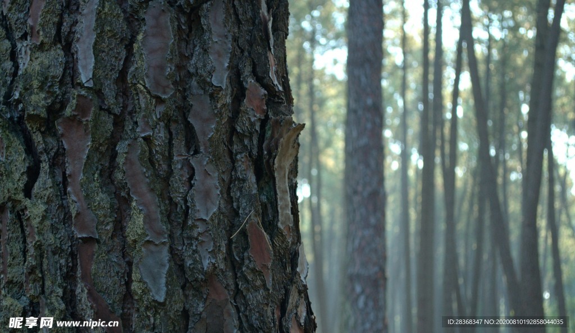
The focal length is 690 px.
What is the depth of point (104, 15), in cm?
69.1
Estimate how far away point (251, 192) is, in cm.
69.9
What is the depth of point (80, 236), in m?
0.68
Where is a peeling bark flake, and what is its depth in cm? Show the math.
Position in the image: (76, 163)
Edge pixels: (78, 95), (82, 236)
Size in pixels = √((82 - 78)² + (236 - 95)²) = 141 px
Physical size ≈ 14.0 cm
Distance from the camera = focal length · physical size / size in pixels = 690 · 14.0 / 141 = 68.5 cm
